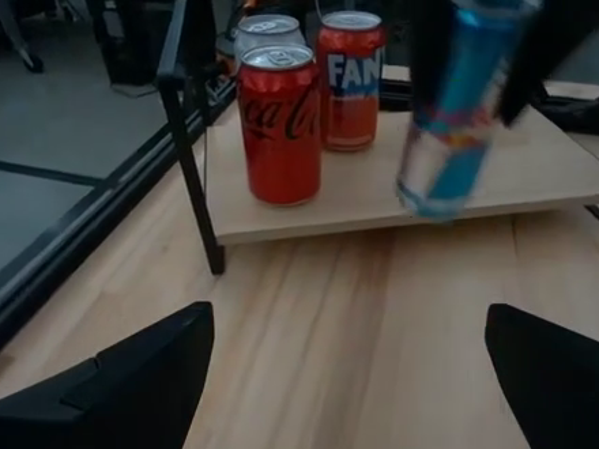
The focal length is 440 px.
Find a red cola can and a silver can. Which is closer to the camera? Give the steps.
Red cola can: at (282, 123), depth ≈ 33.4 cm
Silver can: at (268, 27), depth ≈ 38.3 cm
Compare the depths: 33.4 < 38.3
Closer to the camera: red cola can
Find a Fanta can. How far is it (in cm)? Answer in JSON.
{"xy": [350, 75], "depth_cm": 40.7}
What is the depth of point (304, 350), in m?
0.34
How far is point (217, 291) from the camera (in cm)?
38.0
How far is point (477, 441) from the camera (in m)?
0.28
